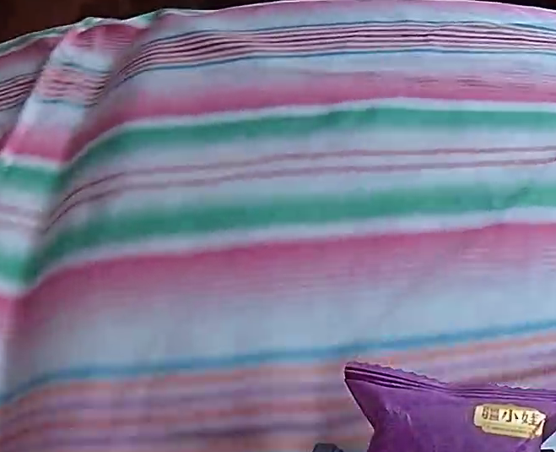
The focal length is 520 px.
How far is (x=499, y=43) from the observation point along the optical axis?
0.799 feet

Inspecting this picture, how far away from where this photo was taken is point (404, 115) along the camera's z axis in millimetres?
205

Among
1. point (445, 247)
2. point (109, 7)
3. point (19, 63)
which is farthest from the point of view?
point (109, 7)

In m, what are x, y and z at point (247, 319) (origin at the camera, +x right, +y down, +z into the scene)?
(-0.009, 0.027, 0.150)

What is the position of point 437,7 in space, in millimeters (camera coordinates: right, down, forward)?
(82, -129, 271)

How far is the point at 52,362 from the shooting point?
0.494 ft

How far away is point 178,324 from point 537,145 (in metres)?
0.152

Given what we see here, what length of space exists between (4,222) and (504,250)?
0.195 metres

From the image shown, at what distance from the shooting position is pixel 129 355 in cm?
14.7

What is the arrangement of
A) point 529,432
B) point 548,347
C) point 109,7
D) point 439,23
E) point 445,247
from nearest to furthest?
point 529,432
point 548,347
point 445,247
point 439,23
point 109,7

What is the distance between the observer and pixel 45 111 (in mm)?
242

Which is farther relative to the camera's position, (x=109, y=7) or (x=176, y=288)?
(x=109, y=7)

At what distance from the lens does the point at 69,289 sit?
167 mm

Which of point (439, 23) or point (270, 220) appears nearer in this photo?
point (270, 220)

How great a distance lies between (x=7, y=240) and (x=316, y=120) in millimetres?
135

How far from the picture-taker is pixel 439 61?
0.231 m

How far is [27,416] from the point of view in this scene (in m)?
0.141

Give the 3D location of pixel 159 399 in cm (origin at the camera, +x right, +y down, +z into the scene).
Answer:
(-3.5, 4.6, 13.7)

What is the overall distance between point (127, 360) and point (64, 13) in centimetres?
34.6

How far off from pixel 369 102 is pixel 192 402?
13.8 centimetres

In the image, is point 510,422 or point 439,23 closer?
point 510,422

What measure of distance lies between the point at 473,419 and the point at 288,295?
2.88 inches

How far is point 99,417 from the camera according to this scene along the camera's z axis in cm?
13.6
